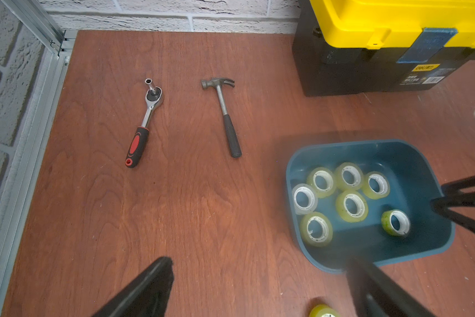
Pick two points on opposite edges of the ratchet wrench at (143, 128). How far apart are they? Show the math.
Real span ≈ 14.3 cm
Edges: (135, 166), (154, 86)
Apparent span = √((154 - 135)² + (166 - 86)²) = 82 px
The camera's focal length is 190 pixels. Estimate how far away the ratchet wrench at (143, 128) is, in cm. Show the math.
Depth = focal length × real span / apparent span = 190 × 14.3 / 82 = 33.1 cm
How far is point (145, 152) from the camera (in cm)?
32.5
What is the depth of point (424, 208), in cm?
31.1
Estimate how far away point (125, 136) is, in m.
0.33
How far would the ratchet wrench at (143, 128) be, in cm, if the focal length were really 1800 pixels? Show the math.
Depth = focal length × real span / apparent span = 1800 × 14.3 / 82 = 313.9 cm
